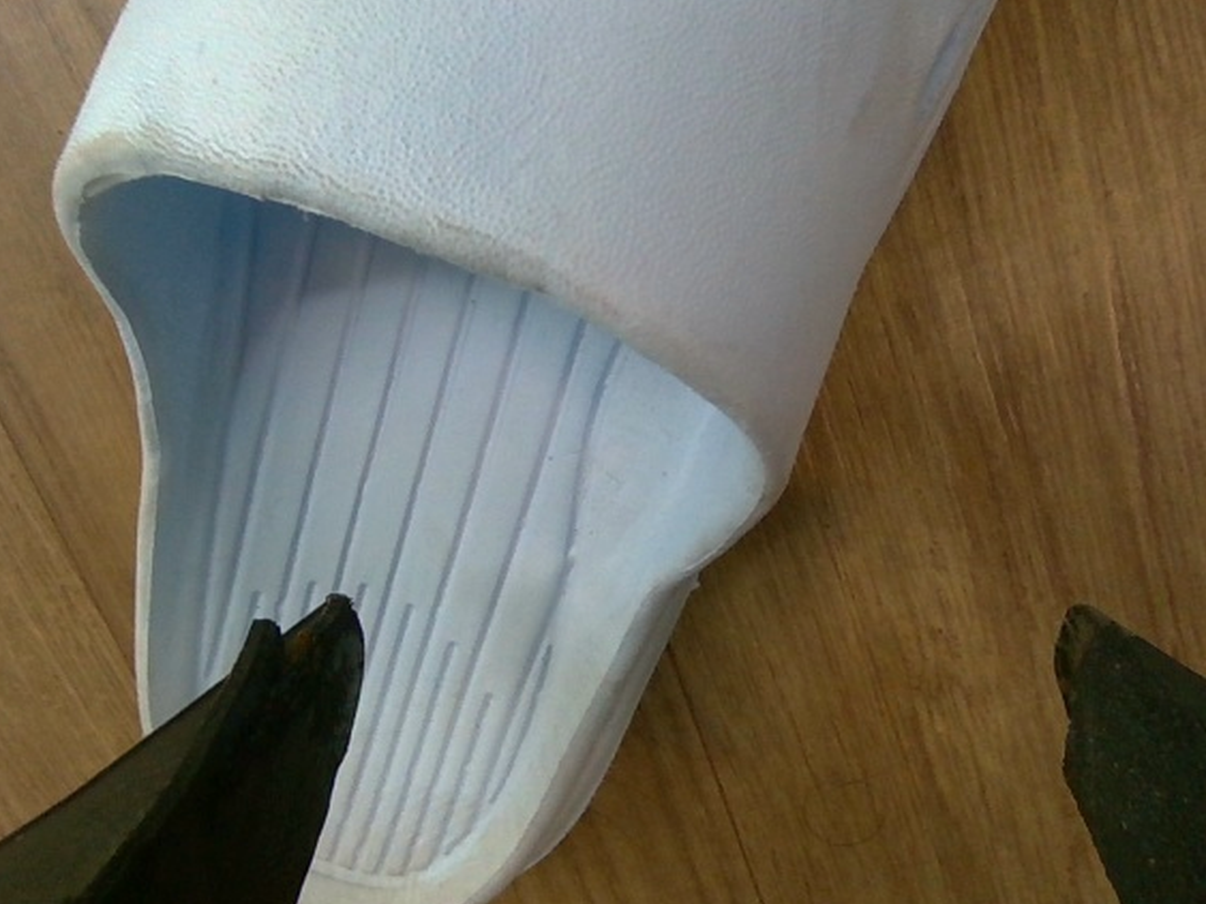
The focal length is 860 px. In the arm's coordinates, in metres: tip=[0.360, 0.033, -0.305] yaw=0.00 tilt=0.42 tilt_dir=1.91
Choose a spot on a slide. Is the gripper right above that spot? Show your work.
Slide: pixel (583, 116)
Spot straight below the gripper: (704, 588)
Gap right in the picture: about -0.010 m
Gap up in the picture: about 0.052 m
Picture right, in the arm's axes = (cos(yaw), sin(yaw)) = (cos(0.00), sin(0.00)) = (1.000, 0.000)
Picture up, in the arm's axes = (-sin(yaw), cos(yaw)) = (0.000, 1.000)
Move = gap right * picture right + gap up * picture up = -0.010 * (1.000, 0.000) + 0.052 * (0.000, 1.000) = (-0.010, 0.052) m
Target = tip + move = (0.360, 0.033) + (-0.010, 0.052) = (0.350, 0.085) m
Length of the move = sqrt((-0.010)^2 + 0.052^2) = 0.053 m
Lined up (within 0.02 m)? 0.053 >= 0.02, so no
